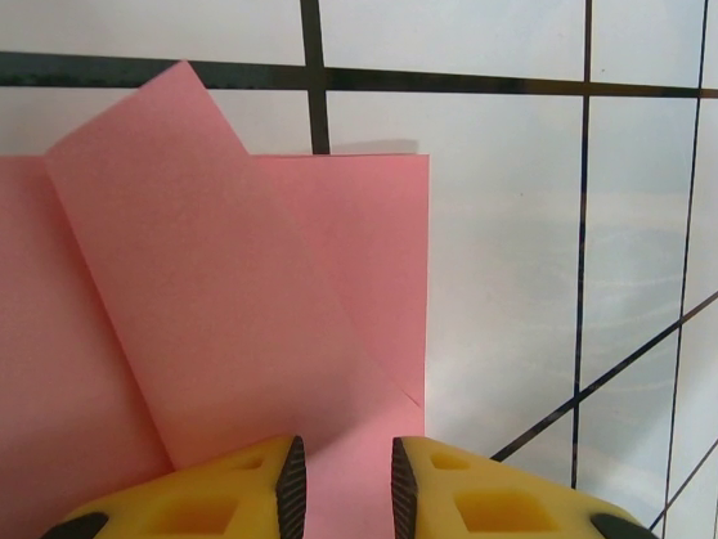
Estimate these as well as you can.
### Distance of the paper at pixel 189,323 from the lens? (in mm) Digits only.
76

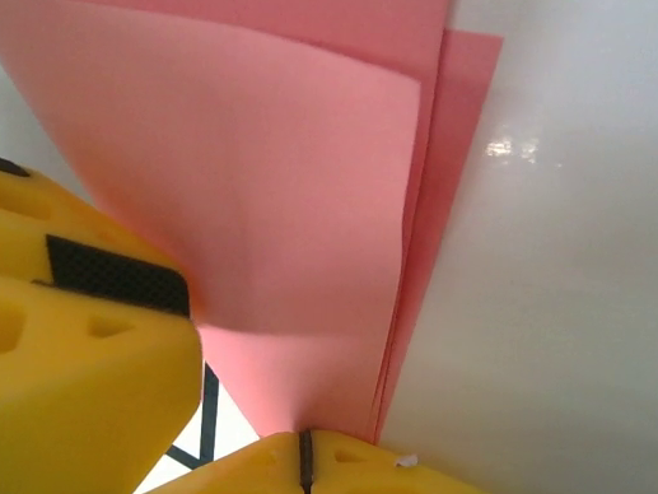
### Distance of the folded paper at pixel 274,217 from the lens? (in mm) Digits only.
81

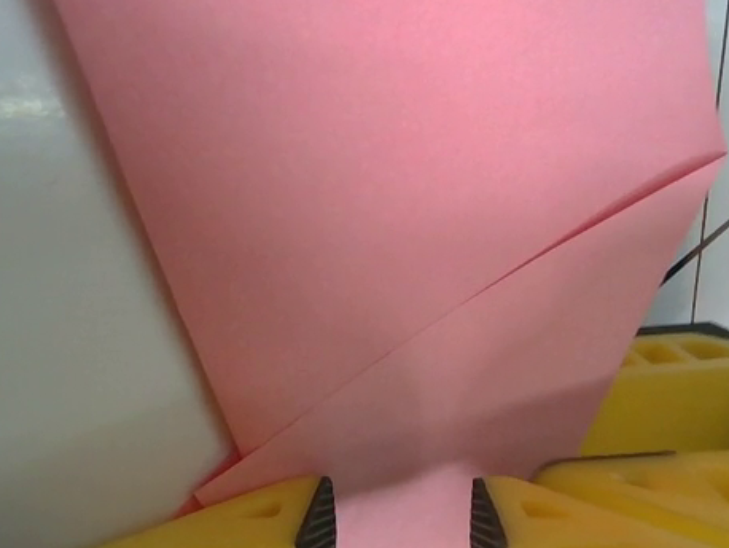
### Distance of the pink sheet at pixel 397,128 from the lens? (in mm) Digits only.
81

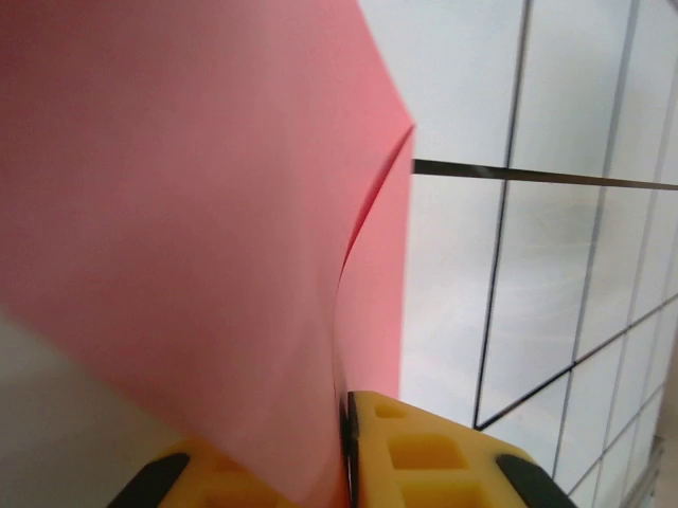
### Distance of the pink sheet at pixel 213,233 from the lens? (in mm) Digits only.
78

